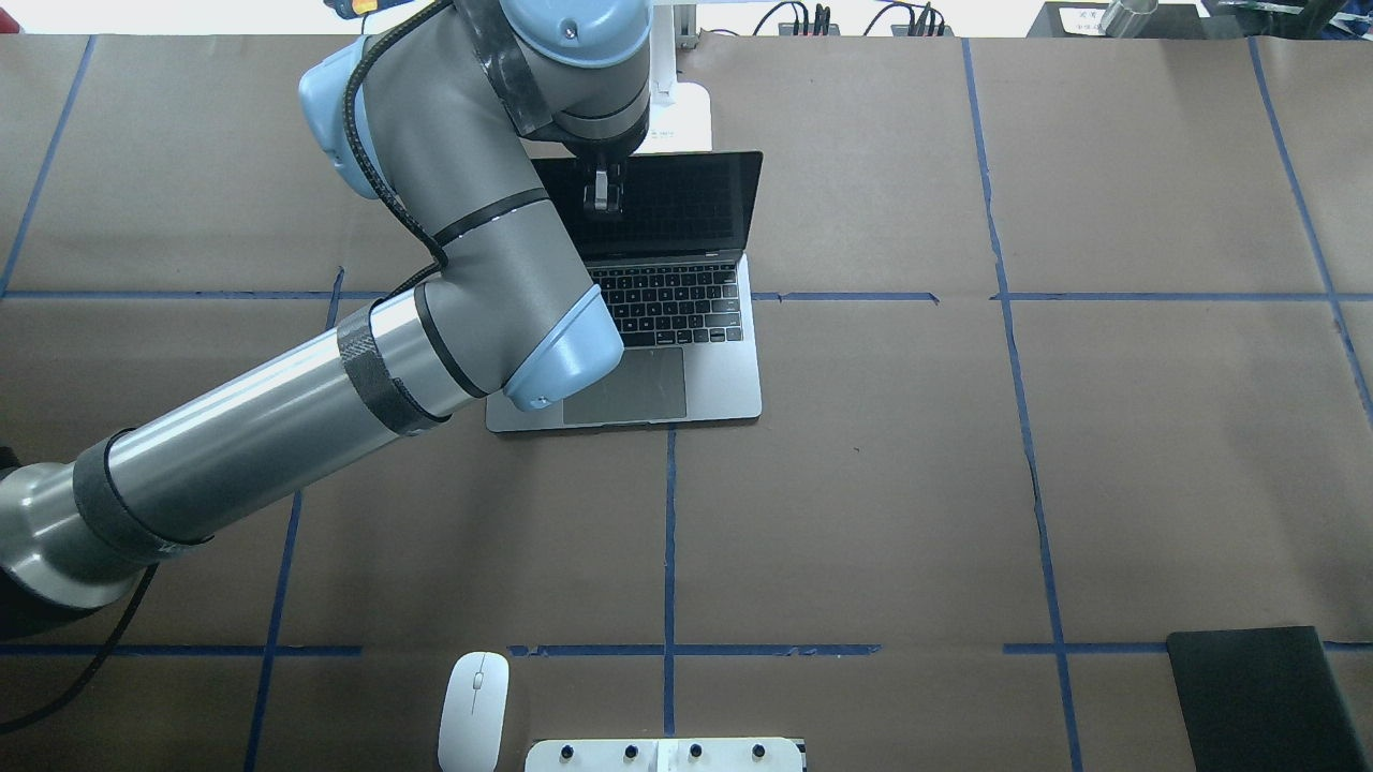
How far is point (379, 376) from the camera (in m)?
0.407
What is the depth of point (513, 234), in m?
0.403
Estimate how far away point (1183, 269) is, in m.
0.917
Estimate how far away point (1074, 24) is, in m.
1.087
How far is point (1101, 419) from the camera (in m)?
0.850
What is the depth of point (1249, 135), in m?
0.986
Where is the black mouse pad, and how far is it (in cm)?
(1259, 698), 74.4 cm
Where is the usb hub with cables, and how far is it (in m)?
(821, 14), 1.134 m
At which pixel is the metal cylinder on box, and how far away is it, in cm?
(1121, 18), 107.6 cm
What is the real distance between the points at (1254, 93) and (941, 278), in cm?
54.6
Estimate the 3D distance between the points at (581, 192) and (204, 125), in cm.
51.0
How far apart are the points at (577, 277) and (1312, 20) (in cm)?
131.1
